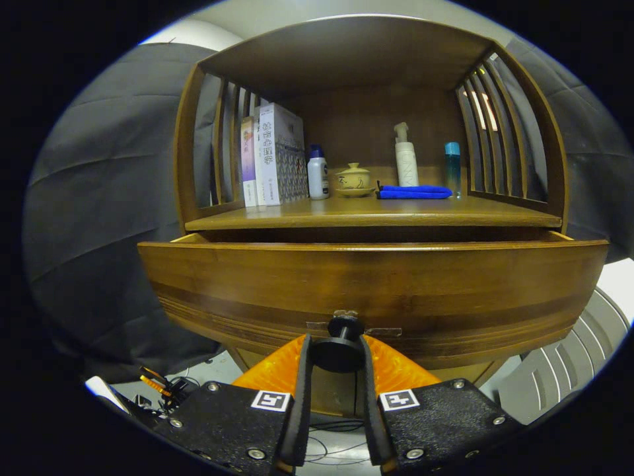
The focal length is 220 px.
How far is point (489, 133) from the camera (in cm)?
29.6
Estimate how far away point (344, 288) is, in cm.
15.2
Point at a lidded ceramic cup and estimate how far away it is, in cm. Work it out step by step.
Position in the image: (353, 180)
Endpoints: (337, 180), (371, 180)
Apparent size = 371 - 337 = 34 px
True size: about 7.1 cm
Distance = focal length * true size / apparent size = 220 * 7.1 / 34 = 45.9 cm
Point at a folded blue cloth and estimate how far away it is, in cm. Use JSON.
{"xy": [415, 192], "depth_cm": 36.6}
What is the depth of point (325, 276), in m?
0.15
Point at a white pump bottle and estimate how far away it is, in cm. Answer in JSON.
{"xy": [405, 158], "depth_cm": 42.5}
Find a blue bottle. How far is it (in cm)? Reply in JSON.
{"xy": [452, 167], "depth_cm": 39.9}
